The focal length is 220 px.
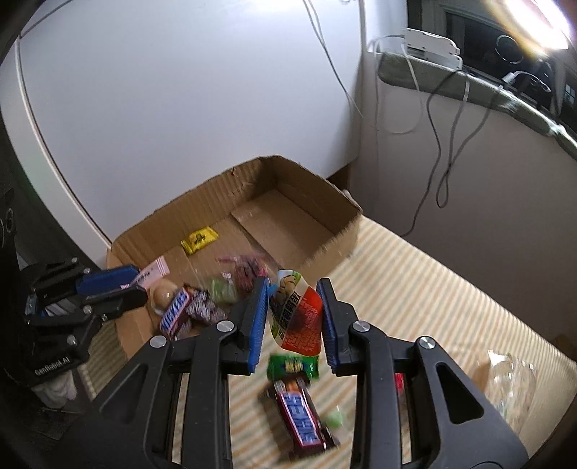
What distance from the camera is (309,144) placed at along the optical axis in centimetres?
45.3

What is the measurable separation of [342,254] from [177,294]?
17.5 centimetres

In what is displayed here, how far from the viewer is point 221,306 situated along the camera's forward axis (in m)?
0.203

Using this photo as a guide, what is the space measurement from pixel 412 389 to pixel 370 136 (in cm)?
59.2

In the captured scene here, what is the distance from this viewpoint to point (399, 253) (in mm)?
236

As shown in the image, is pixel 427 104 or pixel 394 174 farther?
pixel 394 174

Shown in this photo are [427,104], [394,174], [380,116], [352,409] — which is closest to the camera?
[352,409]

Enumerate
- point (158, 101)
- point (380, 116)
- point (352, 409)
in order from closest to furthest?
point (352, 409) < point (158, 101) < point (380, 116)

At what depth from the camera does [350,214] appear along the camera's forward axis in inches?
8.61

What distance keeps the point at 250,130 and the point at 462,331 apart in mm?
404

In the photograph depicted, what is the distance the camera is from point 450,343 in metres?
0.156

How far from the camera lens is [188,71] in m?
0.213

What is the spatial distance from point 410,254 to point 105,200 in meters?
0.394

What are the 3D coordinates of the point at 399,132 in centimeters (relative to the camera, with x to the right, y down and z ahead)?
(26.8, -23.4, 46.2)

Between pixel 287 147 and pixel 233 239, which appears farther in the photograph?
pixel 287 147

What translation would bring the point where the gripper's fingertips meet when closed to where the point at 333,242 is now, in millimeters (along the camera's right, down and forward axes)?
(35, -25, 51)

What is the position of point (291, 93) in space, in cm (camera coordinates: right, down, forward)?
(0.4, -24.2, 34.8)

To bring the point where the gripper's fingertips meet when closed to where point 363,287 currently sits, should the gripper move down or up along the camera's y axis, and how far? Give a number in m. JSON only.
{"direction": "down", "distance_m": 0.025}

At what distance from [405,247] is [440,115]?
13.24 inches

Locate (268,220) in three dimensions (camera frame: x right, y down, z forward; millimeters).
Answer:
(-28, -10, 286)

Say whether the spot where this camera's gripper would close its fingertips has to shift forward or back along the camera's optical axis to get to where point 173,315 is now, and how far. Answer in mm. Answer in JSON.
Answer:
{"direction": "forward", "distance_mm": 54}

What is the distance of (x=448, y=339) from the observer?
159 mm

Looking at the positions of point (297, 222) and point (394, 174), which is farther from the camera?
point (394, 174)

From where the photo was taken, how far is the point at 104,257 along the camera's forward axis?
240 mm

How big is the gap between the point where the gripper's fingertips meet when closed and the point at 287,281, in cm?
3.2

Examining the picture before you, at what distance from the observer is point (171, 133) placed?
0.814ft

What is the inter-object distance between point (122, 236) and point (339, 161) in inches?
20.42
